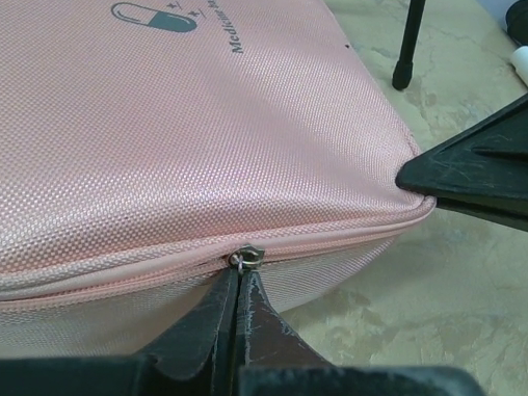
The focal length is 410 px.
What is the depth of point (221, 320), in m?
0.099
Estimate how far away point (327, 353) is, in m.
0.232
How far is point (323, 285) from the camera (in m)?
0.179
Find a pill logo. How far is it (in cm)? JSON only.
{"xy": [158, 19], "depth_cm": 18.6}
